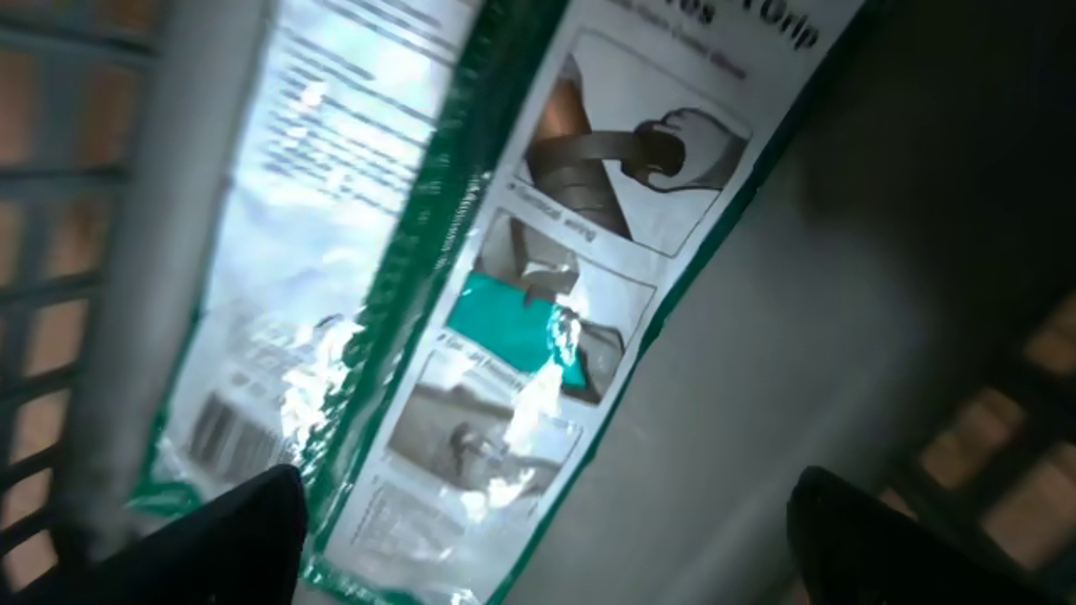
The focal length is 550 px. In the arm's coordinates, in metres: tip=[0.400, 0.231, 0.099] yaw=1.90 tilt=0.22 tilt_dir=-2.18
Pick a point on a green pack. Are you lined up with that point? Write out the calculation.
Green pack: pixel (506, 338)
Where the gripper would land: (569, 356)
Offset right in the image ≈ -0.019 m
Offset up in the image ≈ 0.004 m
Image right, in the arm's axes = (cos(yaw), sin(yaw)) = (cos(1.90), sin(1.90)) = (-0.323, 0.946)
Image up, in the arm's axes = (-sin(yaw), cos(yaw)) = (-0.946, -0.323)
Move = offset right × image right + offset up × image up = -0.019 × (-0.323, 0.946) + 0.004 × (-0.946, -0.323) = (0.002, -0.019) m
New position = tip + move = (0.400, 0.231) + (0.002, -0.019) = (0.402, 0.212) m
Distance to move = √(0.002² + (-0.019)²) = 0.019 m
Lined up (within 0.02 m)? 0.019 < 0.02, so yes
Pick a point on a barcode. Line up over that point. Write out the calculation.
Barcode: pixel (221, 441)
Where the gripper would land: (569, 356)
Offset right in the image ≈ -0.122 m
Offset up in the image ≈ -0.042 m
Image right, in the arm's axes = (cos(yaw), sin(yaw)) = (cos(1.90), sin(1.90)) = (-0.323, 0.946)
Image up, in the arm's axes = (-sin(yaw), cos(yaw)) = (-0.946, -0.323)
Move = offset right × image right + offset up × image up = -0.122 × (-0.323, 0.946) + (-0.042) × (-0.946, -0.323) = (0.079, -0.102) m
New position = tip + move = (0.400, 0.231) + (0.079, -0.102) = (0.479, 0.129) m
Distance to move = √(0.079² + (-0.102)²) = 0.129 m
Lined up before moving (within 0.02 m)? 0.129 ≥ 0.02, so no
